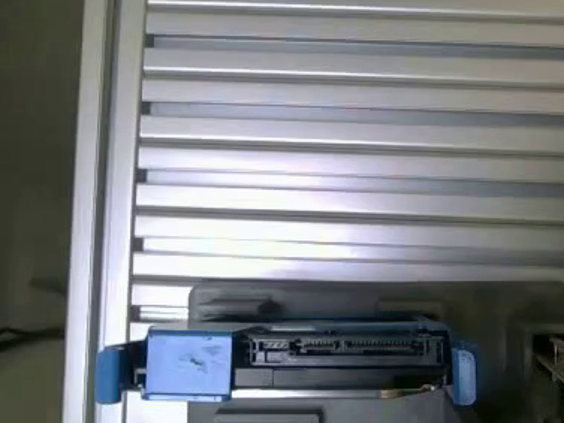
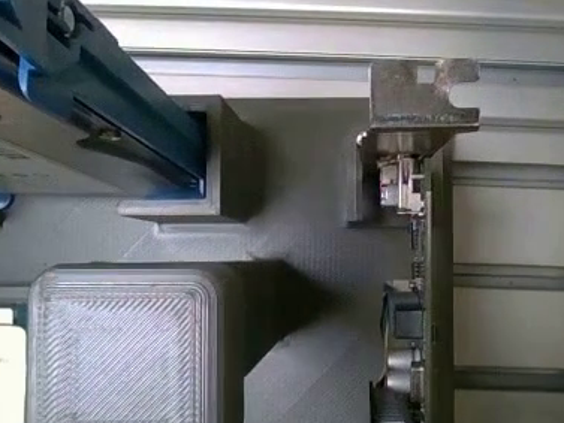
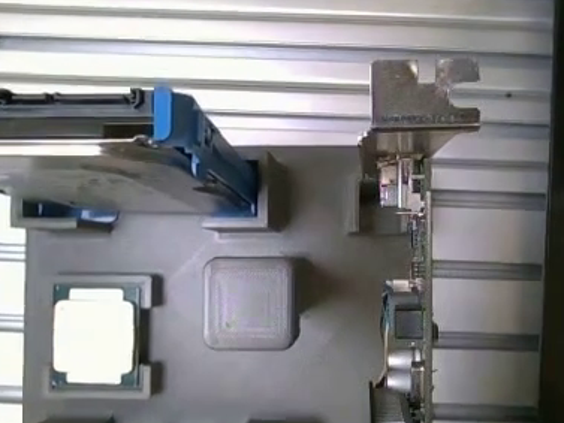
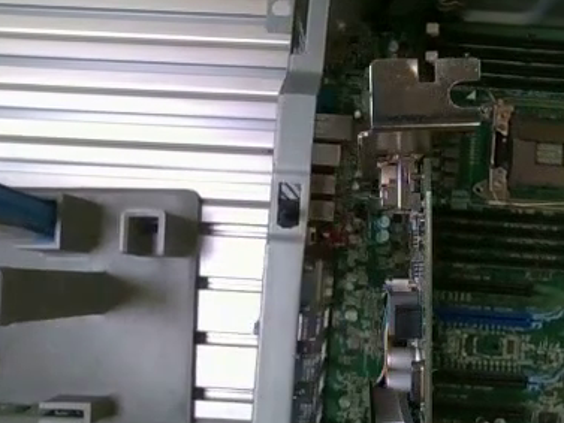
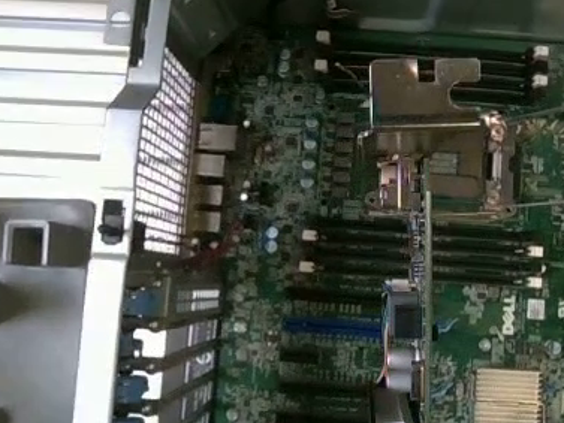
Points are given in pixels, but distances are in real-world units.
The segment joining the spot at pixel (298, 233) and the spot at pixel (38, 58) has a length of 243 mm.
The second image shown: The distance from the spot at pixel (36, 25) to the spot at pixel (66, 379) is 53 mm.
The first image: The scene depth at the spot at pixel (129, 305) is 354 mm.
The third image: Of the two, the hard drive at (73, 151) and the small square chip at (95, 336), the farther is the small square chip.
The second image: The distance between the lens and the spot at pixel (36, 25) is 95 mm.
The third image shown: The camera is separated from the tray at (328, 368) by 318 mm.
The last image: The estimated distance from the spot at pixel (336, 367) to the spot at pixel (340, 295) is 48 mm.
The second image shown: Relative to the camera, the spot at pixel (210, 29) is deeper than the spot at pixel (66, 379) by 158 mm.
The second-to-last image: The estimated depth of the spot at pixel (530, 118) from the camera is 396 mm.
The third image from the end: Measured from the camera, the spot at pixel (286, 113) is 339 mm away.
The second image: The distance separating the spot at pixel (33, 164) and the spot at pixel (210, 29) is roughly 101 mm.
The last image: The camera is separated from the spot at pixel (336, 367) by 389 mm.
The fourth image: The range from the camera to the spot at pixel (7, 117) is 476 mm.
